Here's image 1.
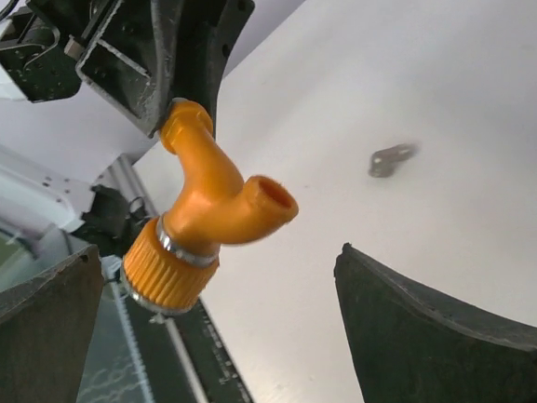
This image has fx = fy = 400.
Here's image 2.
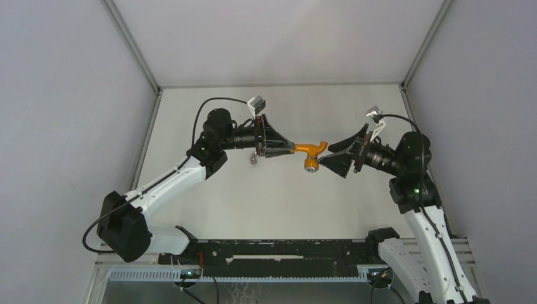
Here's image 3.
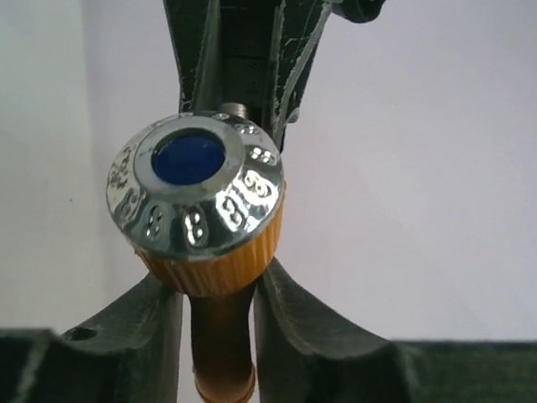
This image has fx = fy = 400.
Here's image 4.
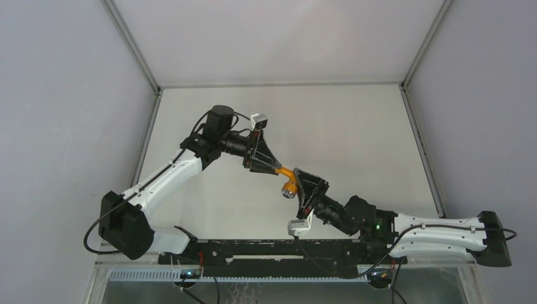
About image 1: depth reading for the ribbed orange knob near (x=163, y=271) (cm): 15.5
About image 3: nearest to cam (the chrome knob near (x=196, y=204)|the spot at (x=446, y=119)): chrome knob near (x=196, y=204)
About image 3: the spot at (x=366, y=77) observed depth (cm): 80.9
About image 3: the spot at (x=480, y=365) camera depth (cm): 3.5
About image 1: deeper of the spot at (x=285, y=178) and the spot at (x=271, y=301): spot at (x=285, y=178)
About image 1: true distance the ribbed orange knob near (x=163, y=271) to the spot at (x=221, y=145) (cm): 58.2
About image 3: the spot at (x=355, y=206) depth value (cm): 78.1
